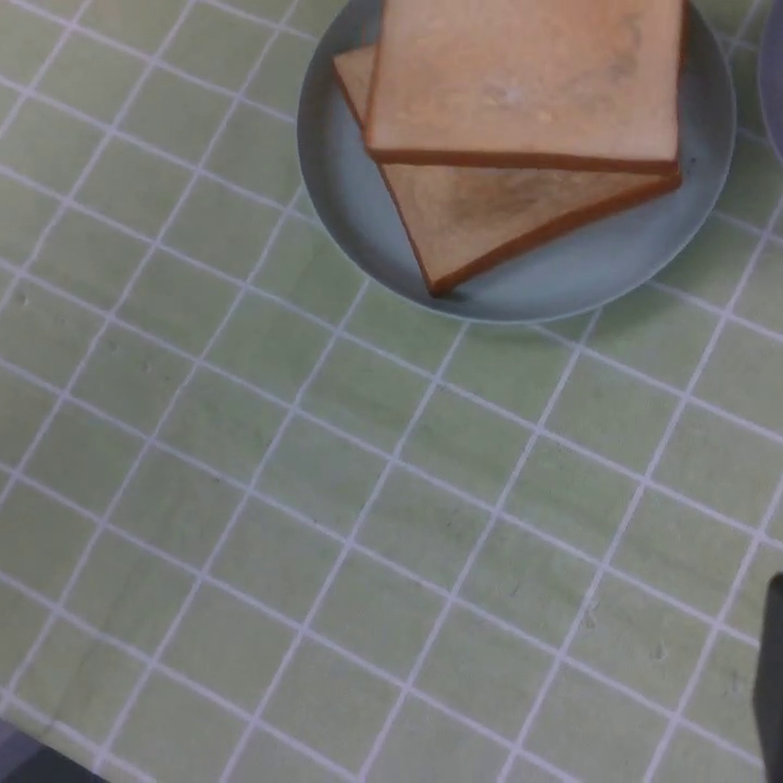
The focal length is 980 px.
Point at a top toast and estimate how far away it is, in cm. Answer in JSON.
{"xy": [521, 83], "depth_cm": 39.7}
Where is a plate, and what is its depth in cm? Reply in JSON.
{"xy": [594, 264], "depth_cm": 41.9}
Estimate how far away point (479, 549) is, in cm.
39.9
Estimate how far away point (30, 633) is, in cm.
40.9
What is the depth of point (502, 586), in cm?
39.5
